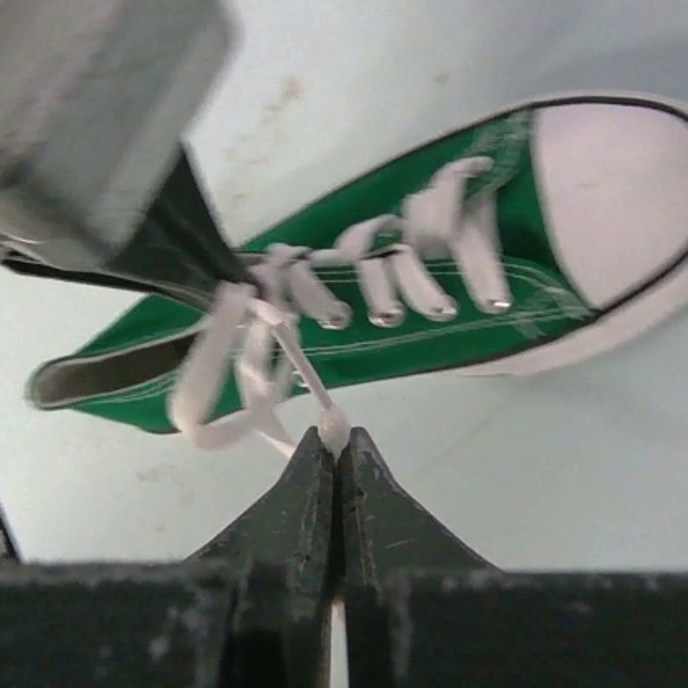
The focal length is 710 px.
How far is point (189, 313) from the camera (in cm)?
26.4
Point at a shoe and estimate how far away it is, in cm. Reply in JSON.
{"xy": [494, 258], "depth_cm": 21.7}
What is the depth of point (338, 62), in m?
0.305
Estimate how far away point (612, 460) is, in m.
0.248
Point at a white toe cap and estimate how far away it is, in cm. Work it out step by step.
Location: (625, 160)
Endpoints: (617, 105), (642, 284)
Size in pixels = √((642 − 617)² + (284 − 105)²) = 181 px
Actual size ≈ 5.6 cm
Depth = focal length × actual size ÷ size in pixels = 710 × 5.6 ÷ 181 = 22.0 cm
